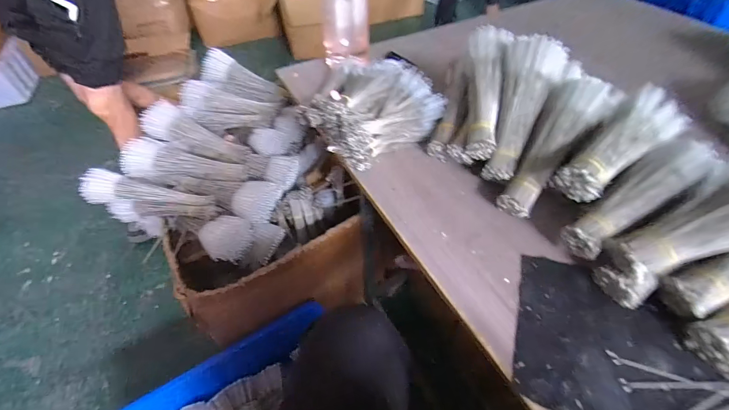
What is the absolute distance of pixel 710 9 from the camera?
154.1cm

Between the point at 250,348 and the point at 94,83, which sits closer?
the point at 250,348

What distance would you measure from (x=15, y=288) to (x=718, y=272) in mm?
1892

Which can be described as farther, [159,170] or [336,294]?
[336,294]

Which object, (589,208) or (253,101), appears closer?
(589,208)

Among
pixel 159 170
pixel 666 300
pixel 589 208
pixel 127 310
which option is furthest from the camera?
pixel 127 310

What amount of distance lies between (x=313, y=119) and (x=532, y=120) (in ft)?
1.298

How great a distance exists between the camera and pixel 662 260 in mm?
418

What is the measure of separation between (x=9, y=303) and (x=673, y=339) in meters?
1.822

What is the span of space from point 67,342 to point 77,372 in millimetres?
129

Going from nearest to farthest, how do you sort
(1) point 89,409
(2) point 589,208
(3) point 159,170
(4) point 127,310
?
1. (2) point 589,208
2. (3) point 159,170
3. (1) point 89,409
4. (4) point 127,310

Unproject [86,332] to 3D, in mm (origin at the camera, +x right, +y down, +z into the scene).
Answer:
(-931, 429, 1155)

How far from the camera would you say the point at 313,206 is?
2.998 feet

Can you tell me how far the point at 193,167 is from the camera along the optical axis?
2.957 feet

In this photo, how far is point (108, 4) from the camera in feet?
3.228

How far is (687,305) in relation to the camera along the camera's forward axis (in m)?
0.423

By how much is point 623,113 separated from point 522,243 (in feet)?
0.820

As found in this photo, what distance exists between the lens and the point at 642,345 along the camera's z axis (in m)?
0.425

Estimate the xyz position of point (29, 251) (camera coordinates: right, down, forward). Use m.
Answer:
(-1.329, 0.183, 1.367)

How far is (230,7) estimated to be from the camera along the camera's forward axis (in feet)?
7.871

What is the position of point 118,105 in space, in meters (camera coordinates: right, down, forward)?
(-0.833, -0.337, 1.166)

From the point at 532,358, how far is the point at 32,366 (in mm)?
1455

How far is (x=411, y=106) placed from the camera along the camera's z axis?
2.231 feet
